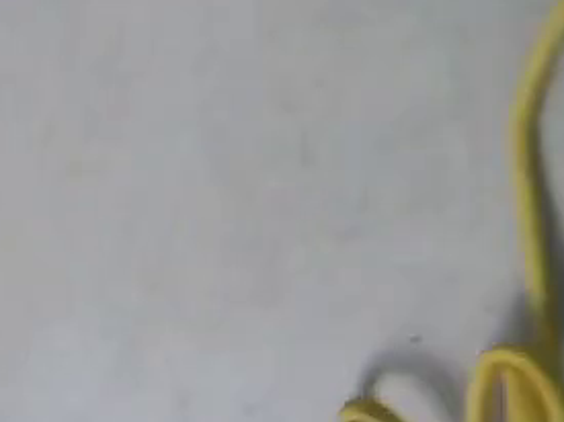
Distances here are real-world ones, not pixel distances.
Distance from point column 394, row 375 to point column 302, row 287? 1.2 inches.
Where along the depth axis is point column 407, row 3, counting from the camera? 8.8 inches.
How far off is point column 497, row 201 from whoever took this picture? 8.8 inches.
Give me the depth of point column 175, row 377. 10.0 inches.
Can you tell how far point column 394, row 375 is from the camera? 9.2 inches.
